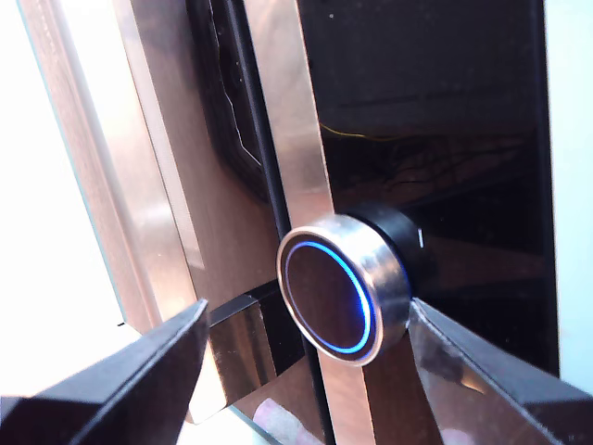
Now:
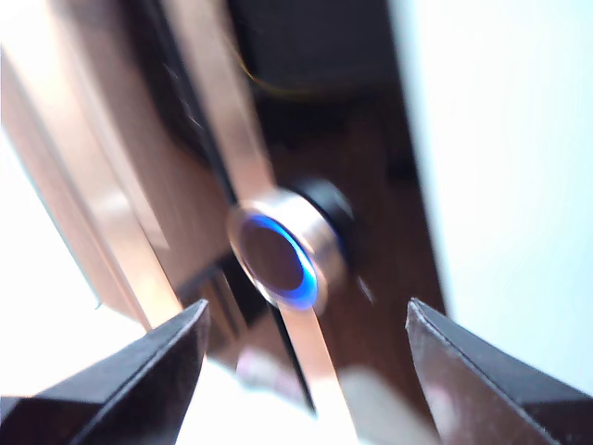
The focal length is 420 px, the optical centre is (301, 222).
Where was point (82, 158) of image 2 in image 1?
[131, 159]
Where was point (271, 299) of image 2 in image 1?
[312, 342]
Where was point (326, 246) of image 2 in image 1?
[389, 281]
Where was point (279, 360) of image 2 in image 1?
[307, 414]
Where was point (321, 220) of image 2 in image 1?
[387, 251]
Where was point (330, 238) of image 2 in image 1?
[395, 273]
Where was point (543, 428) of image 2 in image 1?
on the gripper
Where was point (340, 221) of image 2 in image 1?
[410, 258]
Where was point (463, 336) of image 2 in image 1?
on the gripper
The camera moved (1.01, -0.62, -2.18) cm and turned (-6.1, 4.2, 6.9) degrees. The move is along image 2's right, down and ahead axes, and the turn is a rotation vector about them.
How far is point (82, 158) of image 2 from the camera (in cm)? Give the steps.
Same point in image 1: (131, 159)
Lens distortion: small
Corrected for the turn = (131, 159) rotated by (6.1, -4.2, -6.9) degrees = (81, 134)
Parallax in y = 134 - 158 = -24 px
Pixels from centre = 134 - 222 = -88 px
Depth = (focal length × move down - pixels from centre × move ahead) / parallax = (420 × (-0.62) - (-88) × (-2.18)) / (-24) = (-260.4 - 191.84) / (-24) = -452.24 / (-24) = 18.8 cm
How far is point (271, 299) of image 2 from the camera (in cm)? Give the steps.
Same point in image 1: (312, 342)
Lens distortion: small
Corrected for the turn = (312, 342) rotated by (6.1, -4.2, -6.9) degrees = (293, 295)
Parallax in x = 293 - 271 = 22 px
Pixels from centre = 293 - 301 = -8 px
Depth = (focal length × move right - pixels from centre × move ahead) / parallax = (420 × 1.01 - (-8) × (-2.18)) / 22 = (424.2 - 17.44) / 22 = 406.76 / 22 = 18.5 cm
